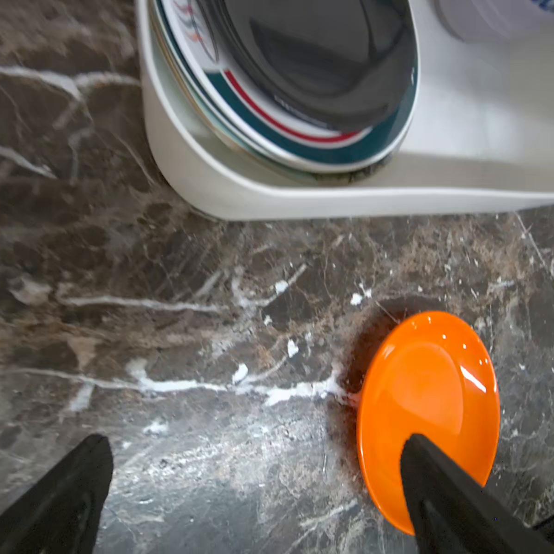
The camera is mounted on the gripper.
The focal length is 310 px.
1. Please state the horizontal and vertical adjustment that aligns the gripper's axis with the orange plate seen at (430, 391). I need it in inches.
5.7 inches right, then 4.1 inches down
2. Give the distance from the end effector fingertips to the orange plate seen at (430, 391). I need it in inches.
roughly 8.6 inches
